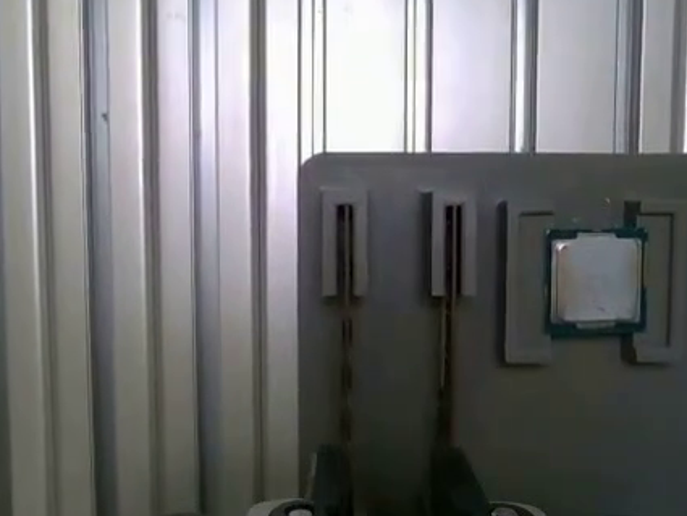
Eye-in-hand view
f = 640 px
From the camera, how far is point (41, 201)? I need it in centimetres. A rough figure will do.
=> 24 cm
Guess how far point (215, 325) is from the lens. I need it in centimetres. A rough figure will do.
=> 24 cm
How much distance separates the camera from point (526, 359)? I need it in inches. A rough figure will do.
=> 9 in
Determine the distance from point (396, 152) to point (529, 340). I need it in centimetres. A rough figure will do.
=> 8 cm
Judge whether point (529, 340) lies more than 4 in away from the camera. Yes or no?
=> Yes
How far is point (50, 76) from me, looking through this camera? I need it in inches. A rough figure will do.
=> 9 in
